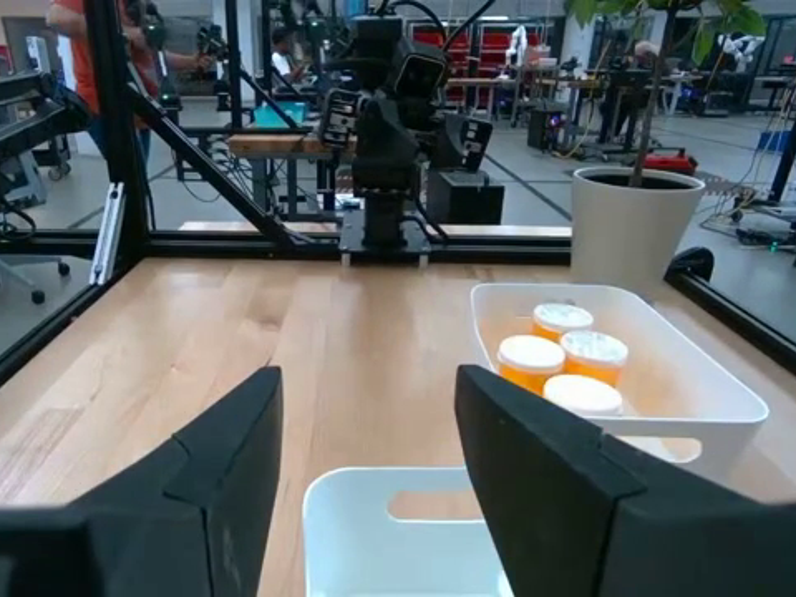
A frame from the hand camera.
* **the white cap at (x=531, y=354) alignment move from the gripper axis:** 132 mm to the right; 117 mm down
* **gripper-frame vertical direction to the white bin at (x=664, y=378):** down
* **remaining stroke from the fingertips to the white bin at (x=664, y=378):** 270 mm
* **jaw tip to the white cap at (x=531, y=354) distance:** 304 mm
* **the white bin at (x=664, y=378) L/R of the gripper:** right
